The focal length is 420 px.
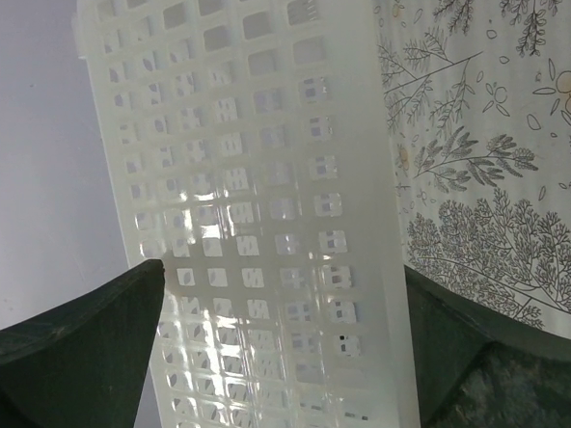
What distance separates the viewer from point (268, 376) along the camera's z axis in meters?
0.135

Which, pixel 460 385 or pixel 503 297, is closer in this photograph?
pixel 460 385

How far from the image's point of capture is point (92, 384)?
91 millimetres

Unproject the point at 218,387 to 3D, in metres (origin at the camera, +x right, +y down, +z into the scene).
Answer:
(-0.024, 0.061, 0.145)

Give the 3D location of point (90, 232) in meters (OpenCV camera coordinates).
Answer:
(-0.242, 0.023, 0.508)

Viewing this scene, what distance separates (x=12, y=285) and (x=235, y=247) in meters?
0.497

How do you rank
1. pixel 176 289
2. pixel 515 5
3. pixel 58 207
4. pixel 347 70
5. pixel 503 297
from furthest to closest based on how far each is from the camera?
pixel 58 207 > pixel 503 297 > pixel 515 5 > pixel 176 289 > pixel 347 70

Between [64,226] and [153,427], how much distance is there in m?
0.307

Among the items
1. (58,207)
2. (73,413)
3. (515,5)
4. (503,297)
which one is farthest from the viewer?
(58,207)

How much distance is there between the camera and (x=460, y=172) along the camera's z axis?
0.800 feet

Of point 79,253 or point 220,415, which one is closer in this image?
point 220,415

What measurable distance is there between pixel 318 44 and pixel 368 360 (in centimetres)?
8.8

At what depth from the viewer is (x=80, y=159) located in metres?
0.489

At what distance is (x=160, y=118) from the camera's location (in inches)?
5.38

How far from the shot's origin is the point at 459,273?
0.861ft

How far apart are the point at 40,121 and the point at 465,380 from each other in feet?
1.713

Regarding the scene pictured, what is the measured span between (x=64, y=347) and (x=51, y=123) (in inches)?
18.76

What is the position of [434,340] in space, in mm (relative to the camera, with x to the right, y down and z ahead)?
(37, 31, 103)

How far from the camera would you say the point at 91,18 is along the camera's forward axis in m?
0.143

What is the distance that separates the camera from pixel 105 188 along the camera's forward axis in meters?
0.500

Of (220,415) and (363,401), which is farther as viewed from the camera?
(220,415)

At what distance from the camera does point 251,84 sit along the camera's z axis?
0.120 meters

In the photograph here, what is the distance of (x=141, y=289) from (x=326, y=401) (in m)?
0.066
